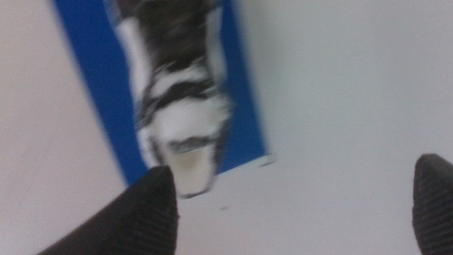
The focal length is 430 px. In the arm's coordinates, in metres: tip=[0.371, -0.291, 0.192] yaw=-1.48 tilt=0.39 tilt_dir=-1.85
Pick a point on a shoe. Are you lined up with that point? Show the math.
Shoe: at (173, 56)
Where the gripper would land: (204, 35)
Error right in the image ≈ -0.018 m
Error up in the image ≈ -0.007 m
Image right, in the arm's axes = (cos(yaw), sin(yaw)) = (cos(-1.48), sin(-1.48)) = (0.091, -0.996)
Image up, in the arm's axes = (-sin(yaw), cos(yaw)) = (0.996, 0.091)
Move = error right * image right + error up * image up = -0.018 * (0.091, -0.996) + (-0.007) * (0.996, 0.091) = (-0.009, 0.017) m
New position = tip + move = (0.371, -0.291) + (-0.009, 0.017) = (0.362, -0.274) m
Length of the move = sqrt((-0.009)^2 + 0.017^2) = 0.019 m
Lined up (within 0.02 m)? 0.019 < 0.02, so yes
